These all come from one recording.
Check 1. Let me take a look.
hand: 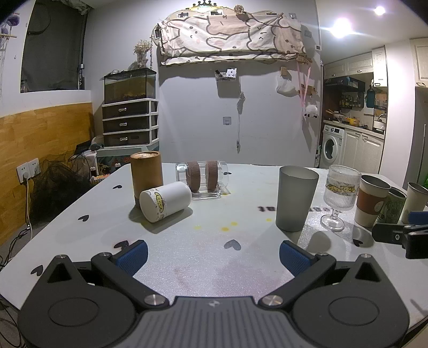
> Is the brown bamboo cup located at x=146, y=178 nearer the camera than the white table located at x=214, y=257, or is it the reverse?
The white table, I think.
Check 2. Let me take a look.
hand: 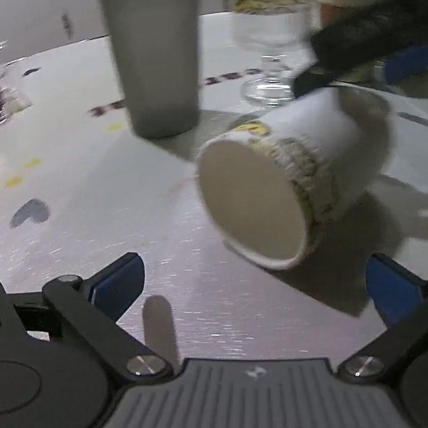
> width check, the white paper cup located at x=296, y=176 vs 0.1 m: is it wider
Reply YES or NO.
NO
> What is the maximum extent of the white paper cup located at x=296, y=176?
Probably 0.086 m.
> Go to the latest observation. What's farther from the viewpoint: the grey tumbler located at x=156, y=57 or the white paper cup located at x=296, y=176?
That's the grey tumbler.
